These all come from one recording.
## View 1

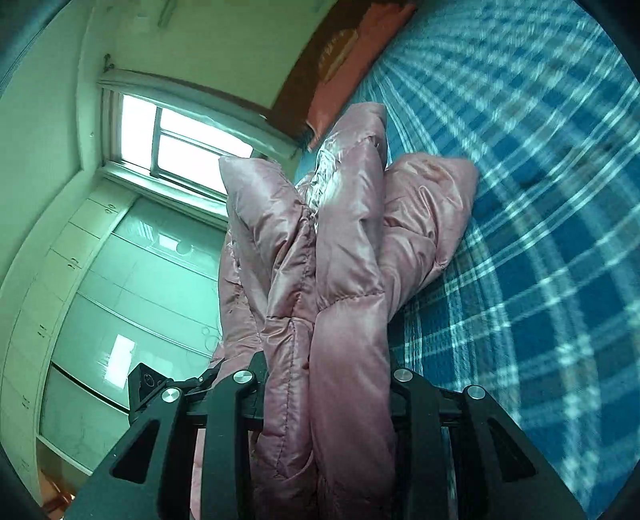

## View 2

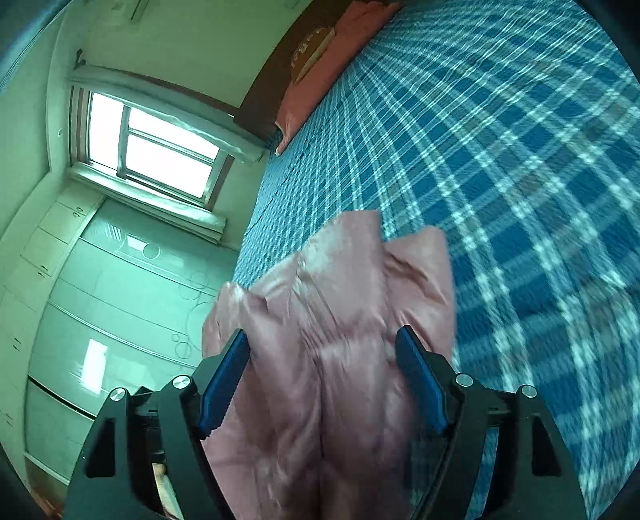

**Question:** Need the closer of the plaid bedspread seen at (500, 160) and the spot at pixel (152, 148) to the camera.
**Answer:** The plaid bedspread seen at (500, 160) is nearer the lens.

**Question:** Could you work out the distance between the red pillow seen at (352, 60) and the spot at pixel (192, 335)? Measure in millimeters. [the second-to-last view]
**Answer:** About 2314 mm, straight-line.

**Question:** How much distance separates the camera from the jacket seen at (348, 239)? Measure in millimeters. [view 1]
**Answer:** Maybe 98 mm.

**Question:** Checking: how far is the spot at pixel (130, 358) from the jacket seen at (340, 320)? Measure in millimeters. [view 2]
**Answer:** Somewhere around 2263 mm.

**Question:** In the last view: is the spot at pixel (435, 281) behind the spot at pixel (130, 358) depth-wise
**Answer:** No

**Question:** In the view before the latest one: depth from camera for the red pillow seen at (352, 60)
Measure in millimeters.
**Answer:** Roughly 857 mm.

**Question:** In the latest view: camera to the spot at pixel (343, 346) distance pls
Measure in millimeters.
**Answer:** About 126 mm from the camera.

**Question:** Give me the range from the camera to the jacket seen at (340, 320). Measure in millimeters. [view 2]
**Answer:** The depth is 132 mm.

